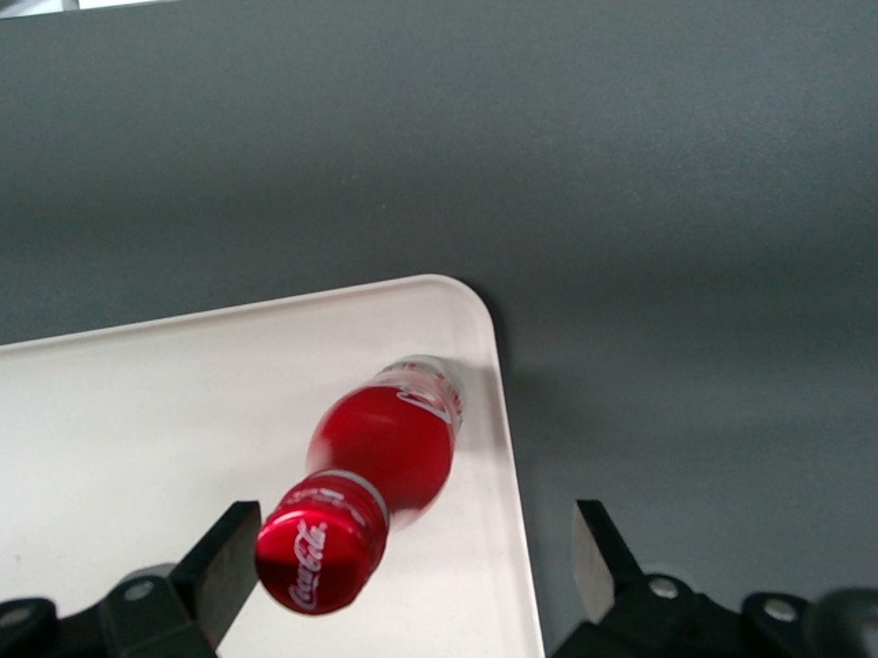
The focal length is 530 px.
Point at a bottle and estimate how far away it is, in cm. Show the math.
Pixel: (382, 446)
Edge pixels: (312, 441), (410, 520)
Apparent size = √((410 - 312)² + (520 - 441)²) = 126 px
Actual size ≈ 4.0 cm
Distance = focal length · actual size / apparent size = 530 · 4.0 / 126 = 16.8 cm
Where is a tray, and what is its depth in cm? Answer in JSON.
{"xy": [144, 425], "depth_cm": 30.6}
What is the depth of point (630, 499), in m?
0.293
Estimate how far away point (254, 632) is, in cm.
30.9
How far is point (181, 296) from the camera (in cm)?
30.1
